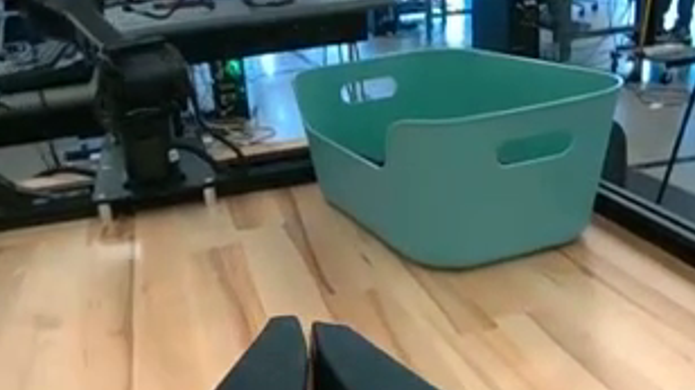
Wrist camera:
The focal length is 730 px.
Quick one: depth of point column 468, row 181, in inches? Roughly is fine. Maybe 20 inches.
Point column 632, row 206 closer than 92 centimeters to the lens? Yes
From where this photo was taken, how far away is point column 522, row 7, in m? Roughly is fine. The camera is 5.19 meters from point column 522, row 7.
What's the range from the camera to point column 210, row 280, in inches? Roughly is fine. Roughly 22 inches.
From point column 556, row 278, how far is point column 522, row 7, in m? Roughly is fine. Straight line: 4.95 meters.
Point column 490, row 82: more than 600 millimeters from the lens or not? Yes
